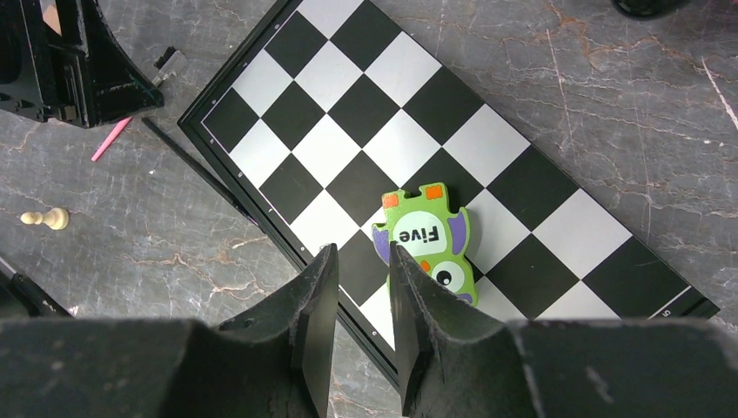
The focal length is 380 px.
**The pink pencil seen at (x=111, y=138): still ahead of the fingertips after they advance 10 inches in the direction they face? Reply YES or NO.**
NO

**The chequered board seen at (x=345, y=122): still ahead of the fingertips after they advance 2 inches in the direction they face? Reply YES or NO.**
YES

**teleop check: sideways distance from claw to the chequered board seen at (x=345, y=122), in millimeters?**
left by 13 millimeters

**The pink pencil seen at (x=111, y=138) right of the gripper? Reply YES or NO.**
NO

